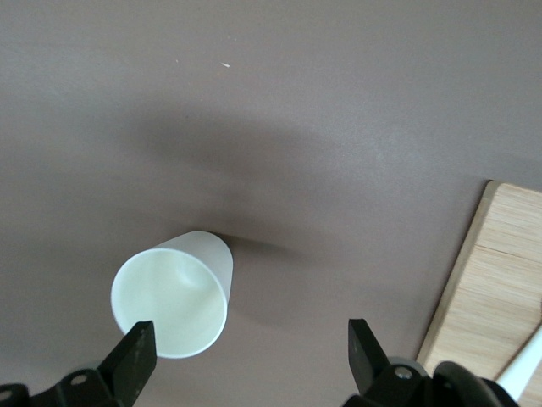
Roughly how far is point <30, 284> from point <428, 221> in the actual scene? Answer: about 35.8 centimetres
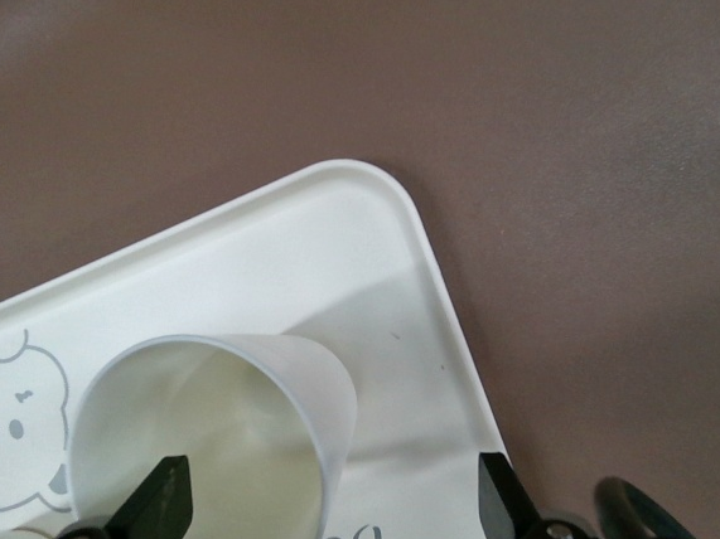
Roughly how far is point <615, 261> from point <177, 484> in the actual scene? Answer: about 17.2 centimetres
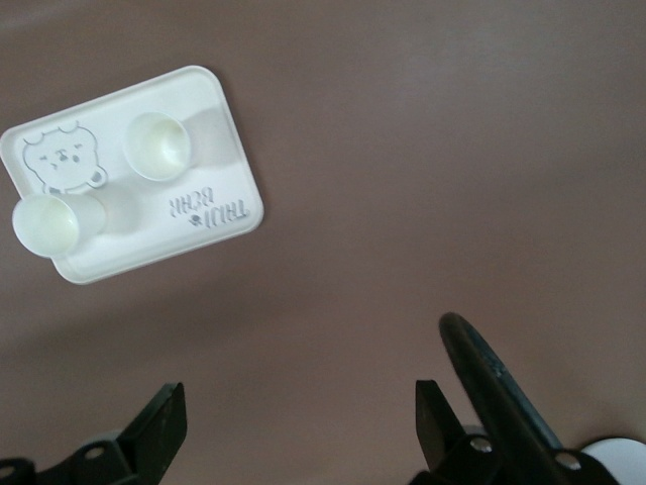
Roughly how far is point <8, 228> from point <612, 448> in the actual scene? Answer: about 95.3 centimetres
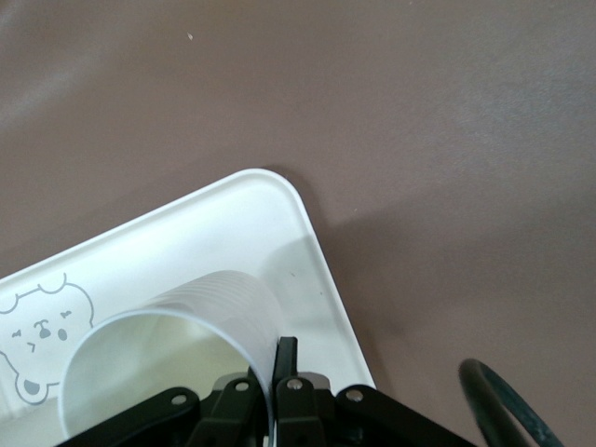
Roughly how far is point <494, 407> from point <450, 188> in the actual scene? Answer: about 12.6 centimetres
